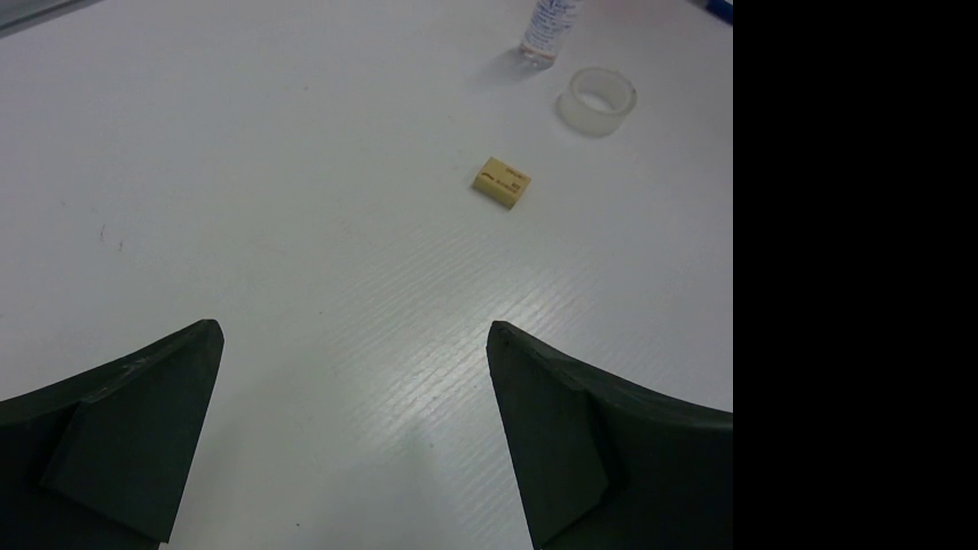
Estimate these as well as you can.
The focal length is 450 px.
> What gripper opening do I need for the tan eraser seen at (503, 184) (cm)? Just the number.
3.2
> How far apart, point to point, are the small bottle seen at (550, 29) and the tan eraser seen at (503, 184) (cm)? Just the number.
13.8
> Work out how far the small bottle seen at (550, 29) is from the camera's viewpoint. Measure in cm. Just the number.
33.2
